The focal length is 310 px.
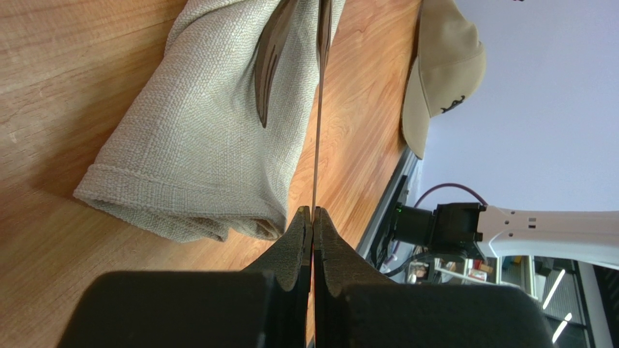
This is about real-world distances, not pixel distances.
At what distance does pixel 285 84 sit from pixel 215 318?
14.0 centimetres

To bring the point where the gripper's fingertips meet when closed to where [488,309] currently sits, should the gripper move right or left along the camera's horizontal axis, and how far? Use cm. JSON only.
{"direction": "right", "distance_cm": 1.8}

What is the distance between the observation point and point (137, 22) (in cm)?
10.3

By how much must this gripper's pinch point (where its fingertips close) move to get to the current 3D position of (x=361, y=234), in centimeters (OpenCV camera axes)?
(6.2, 5.5, 26.0)

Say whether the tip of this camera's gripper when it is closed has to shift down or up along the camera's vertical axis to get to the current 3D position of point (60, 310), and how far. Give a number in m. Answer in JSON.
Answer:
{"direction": "down", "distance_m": 0.023}

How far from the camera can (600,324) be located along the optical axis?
3142 millimetres

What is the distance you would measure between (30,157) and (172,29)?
62 mm

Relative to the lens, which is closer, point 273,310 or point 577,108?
point 273,310

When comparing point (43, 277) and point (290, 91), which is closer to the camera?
point (43, 277)

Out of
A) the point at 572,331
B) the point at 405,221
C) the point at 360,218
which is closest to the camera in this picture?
the point at 360,218

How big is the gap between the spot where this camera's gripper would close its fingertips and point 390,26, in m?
0.299

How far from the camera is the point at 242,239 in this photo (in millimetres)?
178

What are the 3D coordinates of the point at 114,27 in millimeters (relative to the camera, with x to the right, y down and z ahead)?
(-62, -47, 97)

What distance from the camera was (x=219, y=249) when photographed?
0.530 ft

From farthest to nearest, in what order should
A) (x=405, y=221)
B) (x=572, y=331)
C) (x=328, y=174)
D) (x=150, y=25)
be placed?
(x=572, y=331), (x=405, y=221), (x=328, y=174), (x=150, y=25)

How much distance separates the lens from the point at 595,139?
59.7 centimetres

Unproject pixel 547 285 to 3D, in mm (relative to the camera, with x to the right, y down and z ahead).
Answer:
(2839, 1322, 3774)

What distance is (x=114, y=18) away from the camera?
0.096m

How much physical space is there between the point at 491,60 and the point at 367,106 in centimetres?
40.7

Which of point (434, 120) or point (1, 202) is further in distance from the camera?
point (434, 120)

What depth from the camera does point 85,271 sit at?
0.335 ft

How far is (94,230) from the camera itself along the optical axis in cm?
10.2

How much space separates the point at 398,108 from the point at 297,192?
303mm

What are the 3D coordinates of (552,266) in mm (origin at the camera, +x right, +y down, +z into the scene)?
(2936, 1104, 3831)

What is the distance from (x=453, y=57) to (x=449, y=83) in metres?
0.040

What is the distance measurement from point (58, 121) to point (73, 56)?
0.062 feet

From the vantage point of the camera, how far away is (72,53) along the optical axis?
0.289 ft
